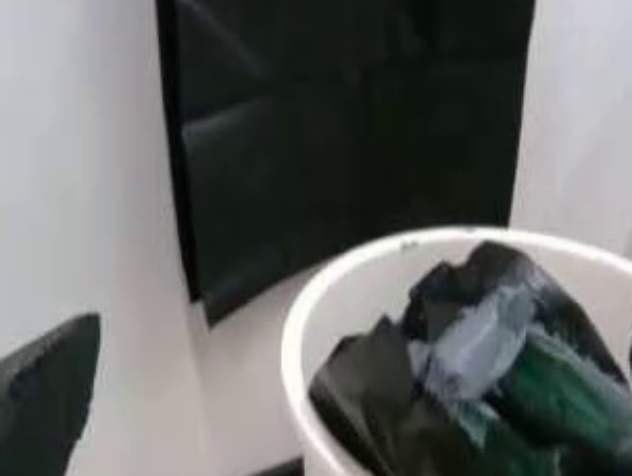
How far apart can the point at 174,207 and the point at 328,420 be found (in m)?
0.222

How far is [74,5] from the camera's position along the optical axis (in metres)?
0.451

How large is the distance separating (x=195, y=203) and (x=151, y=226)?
6.0 centimetres

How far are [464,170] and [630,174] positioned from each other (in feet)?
0.870

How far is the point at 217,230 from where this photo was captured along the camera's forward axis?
48.8cm

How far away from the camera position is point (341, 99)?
1.745ft

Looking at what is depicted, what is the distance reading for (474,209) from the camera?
603 mm

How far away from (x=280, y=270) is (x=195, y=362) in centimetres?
9.6

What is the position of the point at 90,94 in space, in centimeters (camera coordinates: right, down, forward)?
(-15.3, -7.2, 47.0)

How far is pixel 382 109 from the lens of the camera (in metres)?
0.553

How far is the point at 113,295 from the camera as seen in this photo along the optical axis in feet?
1.681

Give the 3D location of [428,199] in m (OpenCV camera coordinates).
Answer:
(0.097, -0.023, 0.586)

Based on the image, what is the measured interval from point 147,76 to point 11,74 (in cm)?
8.8

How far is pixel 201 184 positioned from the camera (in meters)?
0.472

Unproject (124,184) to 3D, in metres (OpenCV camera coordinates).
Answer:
(-0.139, -0.028, 0.495)

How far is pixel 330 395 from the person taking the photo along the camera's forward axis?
328 mm

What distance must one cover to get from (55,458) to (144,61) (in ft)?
1.316

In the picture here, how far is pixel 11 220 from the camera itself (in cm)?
46.5
